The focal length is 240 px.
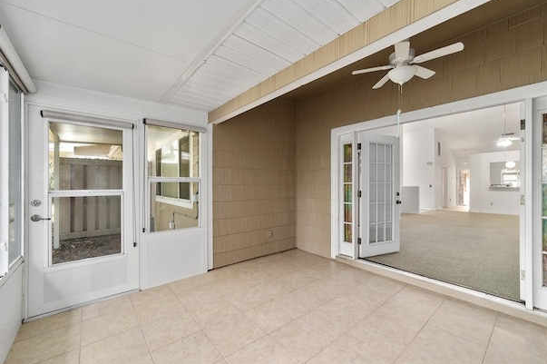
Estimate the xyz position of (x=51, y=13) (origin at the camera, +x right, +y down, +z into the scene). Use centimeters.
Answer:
(-140, -106, 153)

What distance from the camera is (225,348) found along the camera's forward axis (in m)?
2.00

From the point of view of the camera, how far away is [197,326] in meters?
2.30

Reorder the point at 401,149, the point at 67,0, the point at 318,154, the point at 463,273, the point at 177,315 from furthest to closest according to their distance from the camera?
1. the point at 401,149
2. the point at 318,154
3. the point at 463,273
4. the point at 177,315
5. the point at 67,0

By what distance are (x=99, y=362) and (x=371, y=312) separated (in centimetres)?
242

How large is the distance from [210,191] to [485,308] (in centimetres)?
364

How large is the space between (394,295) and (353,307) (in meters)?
0.63

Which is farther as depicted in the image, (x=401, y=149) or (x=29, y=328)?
(x=401, y=149)

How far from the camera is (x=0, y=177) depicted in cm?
204

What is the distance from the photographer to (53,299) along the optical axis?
259 centimetres

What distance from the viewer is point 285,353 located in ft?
6.28

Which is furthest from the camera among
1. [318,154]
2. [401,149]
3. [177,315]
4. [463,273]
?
[401,149]

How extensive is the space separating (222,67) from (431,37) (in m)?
2.47

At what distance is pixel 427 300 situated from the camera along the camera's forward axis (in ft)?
8.95

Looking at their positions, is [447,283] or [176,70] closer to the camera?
[176,70]

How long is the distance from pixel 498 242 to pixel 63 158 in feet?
25.2

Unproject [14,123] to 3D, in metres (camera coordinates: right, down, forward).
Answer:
(-2.46, -0.55, 2.33)

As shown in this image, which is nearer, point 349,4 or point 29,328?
point 349,4

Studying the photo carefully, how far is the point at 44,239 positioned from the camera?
257cm

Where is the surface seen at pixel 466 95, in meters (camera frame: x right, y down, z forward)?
(2.20, -0.98, 2.74)

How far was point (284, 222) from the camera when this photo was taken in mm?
4718

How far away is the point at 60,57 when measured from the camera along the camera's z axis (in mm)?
2075

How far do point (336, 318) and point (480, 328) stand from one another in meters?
1.28
